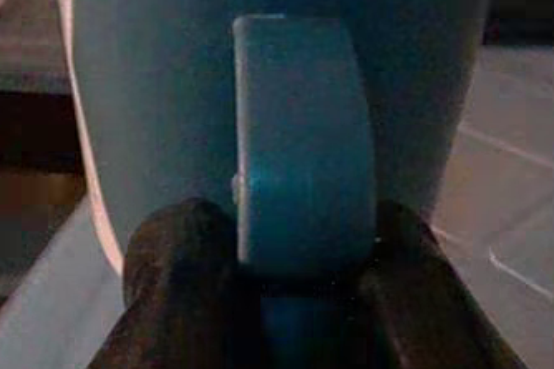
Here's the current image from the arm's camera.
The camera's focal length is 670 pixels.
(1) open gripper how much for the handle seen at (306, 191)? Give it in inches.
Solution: 0.6
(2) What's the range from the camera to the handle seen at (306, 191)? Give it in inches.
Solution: 2.8
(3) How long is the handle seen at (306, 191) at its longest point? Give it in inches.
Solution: 1.3
